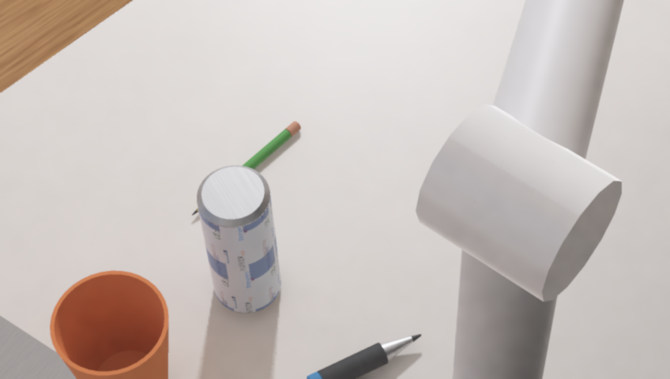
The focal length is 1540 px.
### Hey, how wide's the can?
2.0 inches

